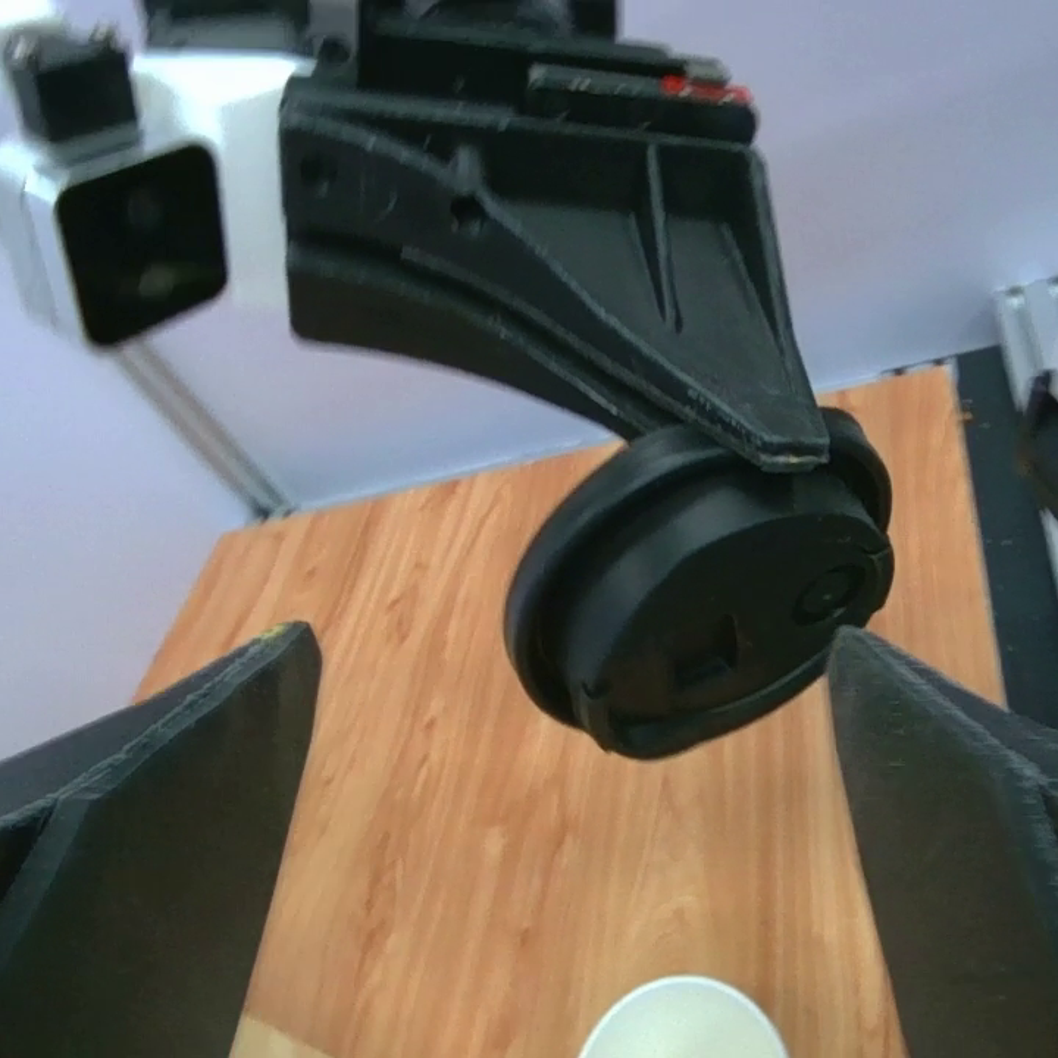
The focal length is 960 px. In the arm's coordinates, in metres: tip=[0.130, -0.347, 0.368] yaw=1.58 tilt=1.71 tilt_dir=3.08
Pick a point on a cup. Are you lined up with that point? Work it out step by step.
Cup: at (685, 1016)
Going straight down, the gripper lands: below the image
Gap right in the image ~ -0.077 m
Gap up in the image ~ 0.061 m
Image right, in the arm's axes = (cos(yaw), sin(yaw)) = (cos(1.58), sin(1.58)) = (-0.009, 1.000)
Image up, in the arm's axes = (-sin(yaw), cos(yaw)) = (-1.000, -0.009)
Move = gap right * image right + gap up * image up = -0.077 * (-0.009, 1.000) + 0.061 * (-1.000, -0.009) = (-0.060, -0.078) m
Goal = tip + move = (0.130, -0.347) + (-0.060, -0.078) = (0.070, -0.425) m
Length of the move = sqrt((-0.060)**2 + (-0.078)**2) = 0.098 m
Lined up (within 0.02 m)? 0.098 >= 0.02, so no
